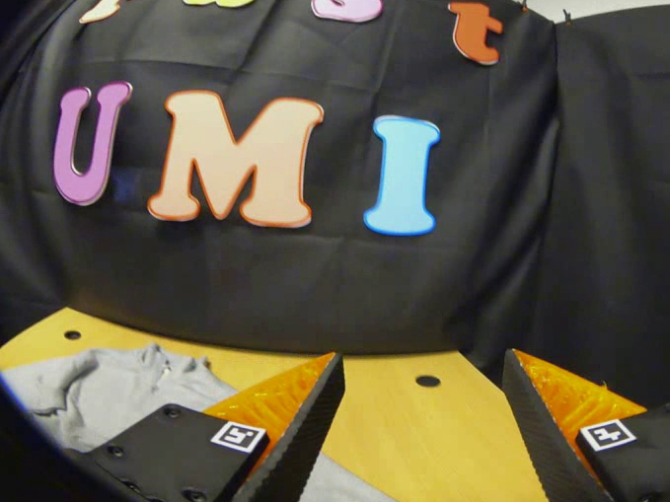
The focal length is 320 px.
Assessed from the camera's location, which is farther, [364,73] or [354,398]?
[364,73]

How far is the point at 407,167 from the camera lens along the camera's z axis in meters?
0.714

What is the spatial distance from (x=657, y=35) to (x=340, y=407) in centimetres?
143.1

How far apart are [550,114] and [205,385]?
3.986 ft

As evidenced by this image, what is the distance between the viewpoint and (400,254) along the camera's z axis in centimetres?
72.7

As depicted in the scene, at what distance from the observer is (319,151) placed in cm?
68.1

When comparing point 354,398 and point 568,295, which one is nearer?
point 354,398

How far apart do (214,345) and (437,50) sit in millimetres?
1070

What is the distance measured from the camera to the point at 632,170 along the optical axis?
20.23 inches

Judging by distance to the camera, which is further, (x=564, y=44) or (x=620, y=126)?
(x=564, y=44)

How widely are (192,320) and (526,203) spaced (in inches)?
37.29

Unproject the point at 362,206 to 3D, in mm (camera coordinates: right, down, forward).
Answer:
(61, -113, 710)

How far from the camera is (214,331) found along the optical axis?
0.713 metres

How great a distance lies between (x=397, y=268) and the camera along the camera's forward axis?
72.8cm

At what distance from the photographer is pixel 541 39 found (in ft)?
2.294

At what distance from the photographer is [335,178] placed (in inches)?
27.37

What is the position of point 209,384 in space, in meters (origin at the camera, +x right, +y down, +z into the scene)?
(-0.258, 0.284, 0.525)
